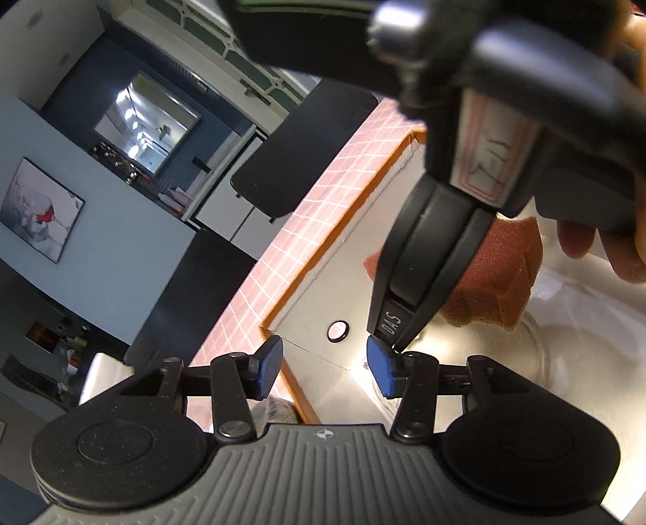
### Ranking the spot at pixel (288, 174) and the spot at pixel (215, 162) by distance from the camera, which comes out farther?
The spot at pixel (215, 162).

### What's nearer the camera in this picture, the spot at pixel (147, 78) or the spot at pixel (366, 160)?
The spot at pixel (366, 160).

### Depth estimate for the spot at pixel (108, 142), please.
1.694 m.

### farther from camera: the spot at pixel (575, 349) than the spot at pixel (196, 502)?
Yep.

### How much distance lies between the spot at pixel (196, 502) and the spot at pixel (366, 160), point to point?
0.513 m.

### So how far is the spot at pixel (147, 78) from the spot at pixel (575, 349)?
2.711 m.

